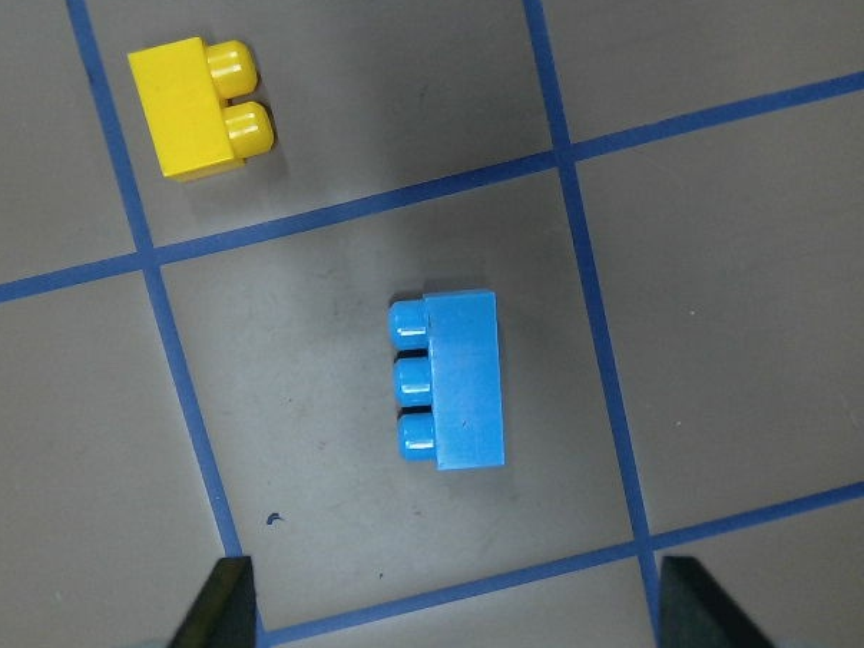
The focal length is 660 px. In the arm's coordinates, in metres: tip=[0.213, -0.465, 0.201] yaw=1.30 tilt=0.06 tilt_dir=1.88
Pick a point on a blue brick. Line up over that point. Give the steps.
Blue brick: at (454, 380)
Going straight down, the gripper lands at: (416, 404)
Error right in the picture ≈ 0.021 m
Error up in the picture ≈ 0.014 m
Picture right, in the arm's axes = (cos(yaw), sin(yaw)) = (cos(1.30), sin(1.30)) = (0.267, 0.964)
Picture up, in the arm's axes = (-sin(yaw), cos(yaw)) = (-0.964, 0.267)
Move = error right · picture right + error up · picture up = 0.021 · (0.267, 0.964) + 0.014 · (-0.964, 0.267) = (-0.008, 0.024) m
Target = tip + move = (0.213, -0.465) + (-0.008, 0.024) = (0.205, -0.441) m
Length of the move = √((-0.008)² + 0.024²) = 0.025 m
Lined up before the move (within 0.02 m)? 0.025 ≥ 0.02, so no
